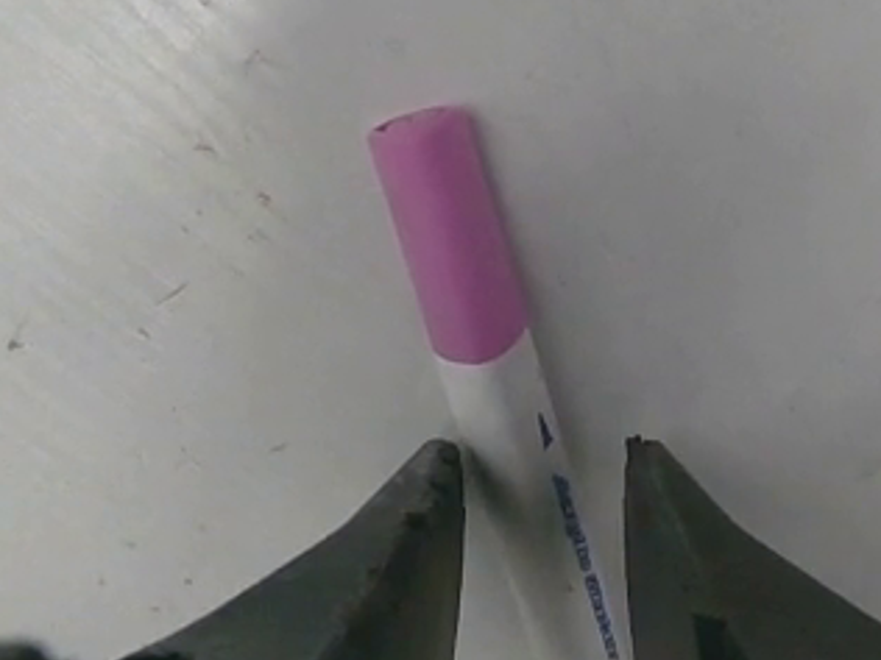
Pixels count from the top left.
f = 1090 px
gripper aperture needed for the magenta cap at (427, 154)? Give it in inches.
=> 0.5 inches
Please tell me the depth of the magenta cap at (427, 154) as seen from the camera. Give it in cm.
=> 13.0 centimetres
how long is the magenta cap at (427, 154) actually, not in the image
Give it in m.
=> 0.033 metres
